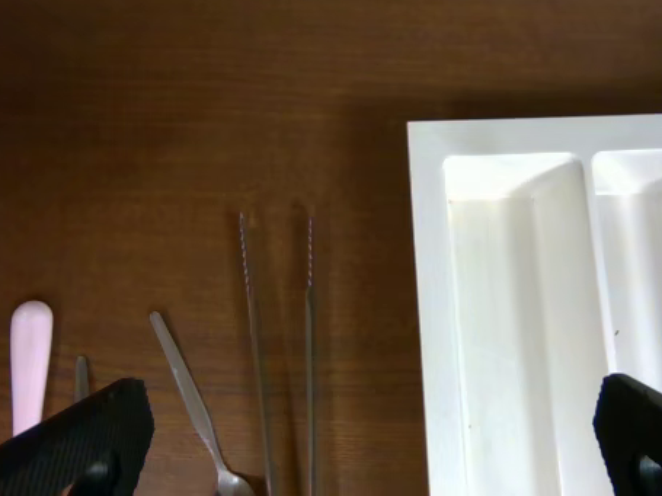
Would you need to slide right to line up with the thin utensil near (202, 424)? Return a boolean. false
Determine the axial distance between the fingertips and the thin utensil near (202, 424). Use centimeters. about 12.0 centimeters
